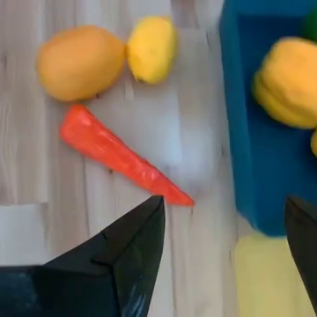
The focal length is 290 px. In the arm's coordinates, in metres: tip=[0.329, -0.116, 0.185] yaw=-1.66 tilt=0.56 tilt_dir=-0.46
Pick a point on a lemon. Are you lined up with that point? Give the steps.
Lemon: at (151, 49)
Where the gripper would land: (169, 209)
Error right in the picture ≈ -0.025 m
Error up in the picture ≈ 0.144 m
Picture right, in the arm's axes = (cos(yaw), sin(yaw)) = (cos(-1.66), sin(-1.66)) = (-0.089, -0.996)
Picture up, in the arm's axes = (-sin(yaw), cos(yaw)) = (0.996, -0.089)
Move = error right × picture right + error up × picture up = -0.025 × (-0.089, -0.996) + 0.144 × (0.996, -0.089) = (0.146, 0.012) m
New position = tip + move = (0.329, -0.116) + (0.146, 0.012) = (0.475, -0.104) m
Length of the move = √(0.146² + 0.012²) = 0.146 m
Lined up (within 0.02 m)? 0.146 ≥ 0.02, so no
